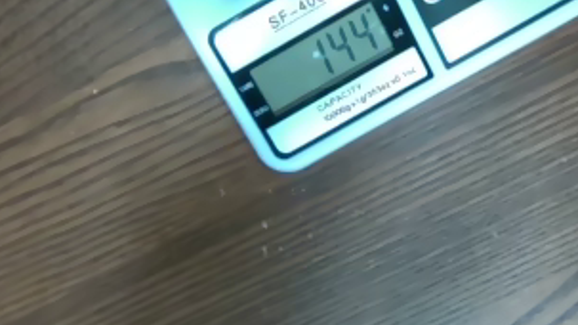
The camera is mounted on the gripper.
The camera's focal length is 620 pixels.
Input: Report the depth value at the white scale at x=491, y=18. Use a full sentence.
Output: As far as I can tell, the white scale at x=491, y=18 is 9.2 inches from the camera.
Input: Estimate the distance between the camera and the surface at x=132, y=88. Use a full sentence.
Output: The depth of the surface at x=132, y=88 is 10.2 inches.
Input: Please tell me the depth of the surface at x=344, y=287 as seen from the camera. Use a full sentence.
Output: From the viewpoint of this photo, the surface at x=344, y=287 is 10.5 inches away.
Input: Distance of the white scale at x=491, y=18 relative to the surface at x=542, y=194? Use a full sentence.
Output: Taking depth into account, the surface at x=542, y=194 and the white scale at x=491, y=18 are 3.1 inches apart.
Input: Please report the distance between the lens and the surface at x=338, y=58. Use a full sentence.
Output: The distance between the lens and the surface at x=338, y=58 is 9.3 inches.
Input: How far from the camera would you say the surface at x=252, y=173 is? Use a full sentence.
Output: The surface at x=252, y=173 lies at roughly 10.3 inches from the camera.
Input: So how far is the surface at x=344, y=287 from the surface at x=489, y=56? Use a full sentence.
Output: The distance from the surface at x=344, y=287 to the surface at x=489, y=56 is 4.5 inches.
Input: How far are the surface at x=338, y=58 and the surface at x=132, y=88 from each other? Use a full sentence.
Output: The direct distance between the surface at x=338, y=58 and the surface at x=132, y=88 works out to 3.4 inches.
